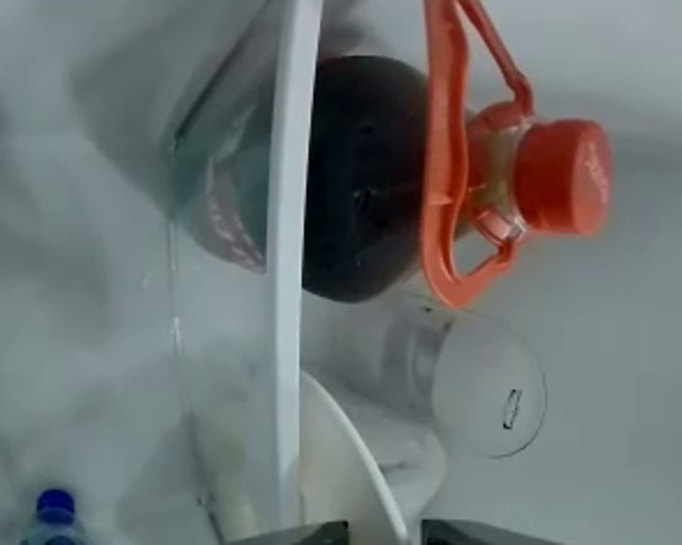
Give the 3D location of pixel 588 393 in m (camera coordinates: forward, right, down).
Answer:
(0.193, 0.169, 0.077)

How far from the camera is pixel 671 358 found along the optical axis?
0.498 ft

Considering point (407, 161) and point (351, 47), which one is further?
point (351, 47)

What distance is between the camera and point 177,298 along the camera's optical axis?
13.26 inches

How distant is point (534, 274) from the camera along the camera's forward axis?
23.5cm

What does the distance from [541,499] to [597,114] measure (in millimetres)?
273

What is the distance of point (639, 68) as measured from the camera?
0.10m

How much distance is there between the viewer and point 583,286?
20.4 cm

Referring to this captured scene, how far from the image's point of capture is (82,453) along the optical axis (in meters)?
0.29

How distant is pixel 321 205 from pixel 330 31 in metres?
0.07

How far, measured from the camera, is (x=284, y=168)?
0.08m

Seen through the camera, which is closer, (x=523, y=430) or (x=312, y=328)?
(x=523, y=430)

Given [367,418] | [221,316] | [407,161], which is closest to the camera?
[407,161]

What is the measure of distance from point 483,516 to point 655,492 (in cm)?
15.6

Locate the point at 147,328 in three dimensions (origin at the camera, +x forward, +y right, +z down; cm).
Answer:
(32.5, -19.1, 4.8)

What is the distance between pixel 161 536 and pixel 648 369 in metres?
0.47

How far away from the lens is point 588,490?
0.18 metres
